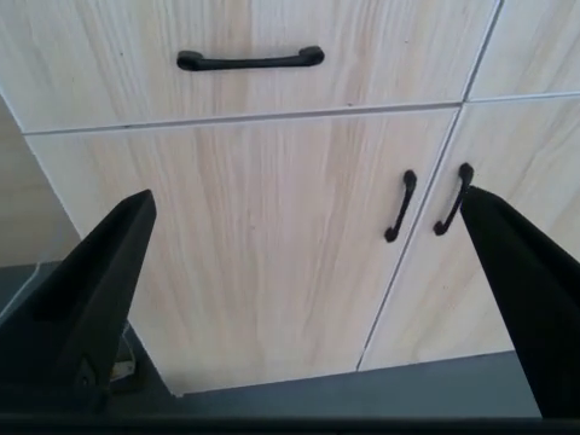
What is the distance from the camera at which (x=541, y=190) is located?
589 mm

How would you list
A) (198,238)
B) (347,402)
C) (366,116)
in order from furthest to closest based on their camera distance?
1. (347,402)
2. (198,238)
3. (366,116)

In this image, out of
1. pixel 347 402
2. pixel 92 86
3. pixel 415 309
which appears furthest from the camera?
pixel 347 402

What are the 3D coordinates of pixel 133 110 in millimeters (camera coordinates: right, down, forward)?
(-144, -98, 360)

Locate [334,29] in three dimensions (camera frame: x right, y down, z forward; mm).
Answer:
(38, -162, 341)

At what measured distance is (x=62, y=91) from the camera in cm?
33.4

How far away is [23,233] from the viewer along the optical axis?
115.4cm

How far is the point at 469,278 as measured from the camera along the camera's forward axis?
74.4 centimetres

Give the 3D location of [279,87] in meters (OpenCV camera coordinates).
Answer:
(-0.010, -0.122, 0.372)

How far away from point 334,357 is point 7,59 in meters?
0.852

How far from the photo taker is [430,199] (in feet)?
1.794

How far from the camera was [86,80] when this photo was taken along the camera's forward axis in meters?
0.330

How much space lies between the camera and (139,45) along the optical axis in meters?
0.318

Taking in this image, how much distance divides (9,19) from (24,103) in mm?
72

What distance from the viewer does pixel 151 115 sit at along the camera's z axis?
14.45 inches

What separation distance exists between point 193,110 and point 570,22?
374 mm

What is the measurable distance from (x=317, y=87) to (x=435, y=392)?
942 millimetres

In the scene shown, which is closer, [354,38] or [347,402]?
[354,38]

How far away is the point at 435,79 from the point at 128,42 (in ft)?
0.947

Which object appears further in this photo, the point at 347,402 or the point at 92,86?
the point at 347,402

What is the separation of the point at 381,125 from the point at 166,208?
26.2 centimetres

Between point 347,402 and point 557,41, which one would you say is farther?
point 347,402

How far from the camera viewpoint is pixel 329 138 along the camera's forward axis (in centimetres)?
43.0
